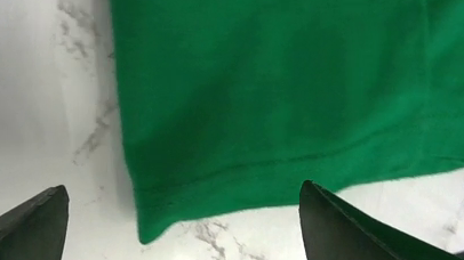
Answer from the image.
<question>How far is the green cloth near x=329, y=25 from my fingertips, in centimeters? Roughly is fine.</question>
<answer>Roughly 8 cm.</answer>
